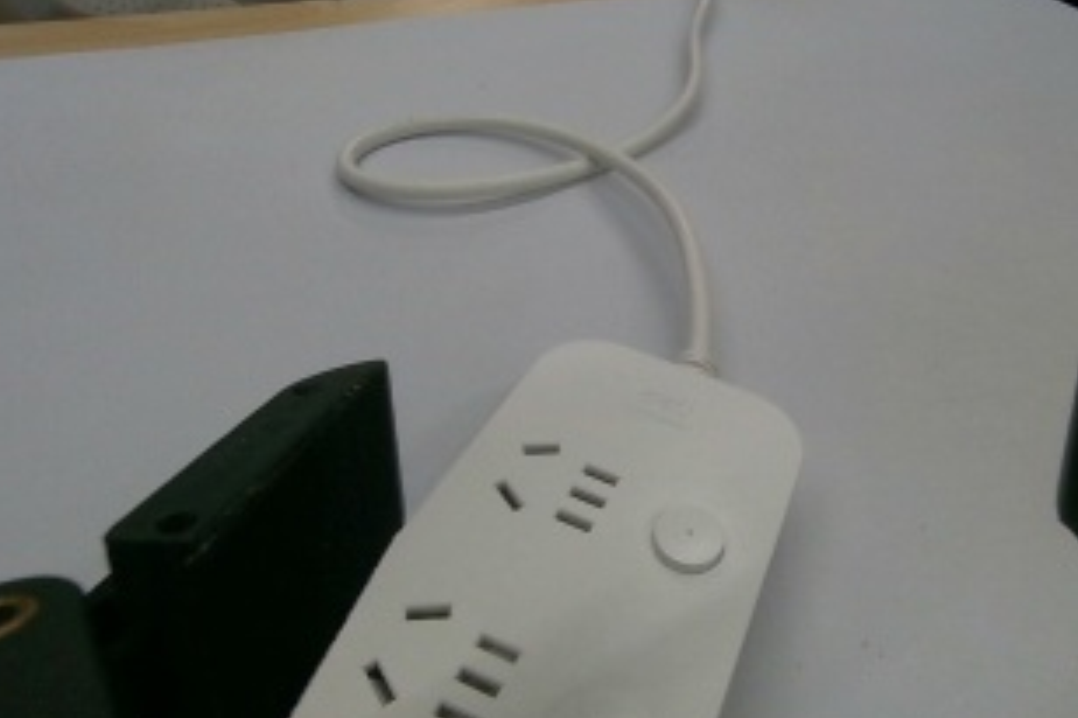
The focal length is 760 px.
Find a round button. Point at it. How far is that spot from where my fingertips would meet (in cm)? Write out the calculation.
Where the fingertips would meet: pixel (716, 397), depth ≈ 11.4 cm
Round button: pixel (684, 530), depth ≈ 14.9 cm
Ahead = object depth − fingertip depth = 14.9 − 11.4 = 3.5 cm
Right of the fingertips ≈ -0.3 cm
Down from the fingertips ≈ 2.8 cm
Distance = √(ahead² + right² + down²) = √(3.5² + (-0.3)² + 2.8²) = 4.5 cm
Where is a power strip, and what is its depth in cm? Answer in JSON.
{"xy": [540, 639], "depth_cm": 13.1}
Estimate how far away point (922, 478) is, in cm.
21.1
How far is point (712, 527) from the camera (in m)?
0.151
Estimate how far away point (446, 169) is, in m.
0.294
